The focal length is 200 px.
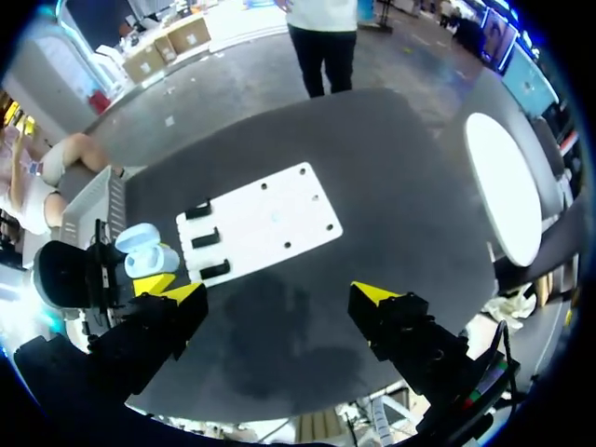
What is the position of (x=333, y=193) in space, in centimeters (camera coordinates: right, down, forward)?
(9.1, -4.5, 36.8)

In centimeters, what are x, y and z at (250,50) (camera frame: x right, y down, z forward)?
(-44.7, -206.7, 177.1)

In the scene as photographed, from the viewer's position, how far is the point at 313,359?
0.924ft

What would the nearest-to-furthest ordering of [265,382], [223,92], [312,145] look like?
[265,382], [312,145], [223,92]

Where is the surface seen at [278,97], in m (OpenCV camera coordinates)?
(-0.060, -0.996, 1.427)

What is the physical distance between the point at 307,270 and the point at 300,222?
8.7cm

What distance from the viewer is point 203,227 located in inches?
14.29

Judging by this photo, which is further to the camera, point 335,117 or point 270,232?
point 335,117

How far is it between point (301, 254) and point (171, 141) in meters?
1.63

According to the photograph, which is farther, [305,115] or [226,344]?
[305,115]

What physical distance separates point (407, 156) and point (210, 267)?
18.59 inches

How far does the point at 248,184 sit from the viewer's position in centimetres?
38.6

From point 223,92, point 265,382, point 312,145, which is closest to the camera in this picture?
point 265,382

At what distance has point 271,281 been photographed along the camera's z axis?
1.083ft

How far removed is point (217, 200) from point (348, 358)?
0.40 m

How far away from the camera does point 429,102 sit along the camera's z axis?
1284 millimetres

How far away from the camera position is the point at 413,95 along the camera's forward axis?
131.7 cm

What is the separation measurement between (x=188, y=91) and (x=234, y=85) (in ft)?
1.81

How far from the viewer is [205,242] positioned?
33.4cm

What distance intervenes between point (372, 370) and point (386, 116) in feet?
1.90

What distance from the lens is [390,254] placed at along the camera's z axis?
325mm

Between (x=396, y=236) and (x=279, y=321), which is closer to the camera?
(x=279, y=321)

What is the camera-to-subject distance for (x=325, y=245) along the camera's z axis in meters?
0.34
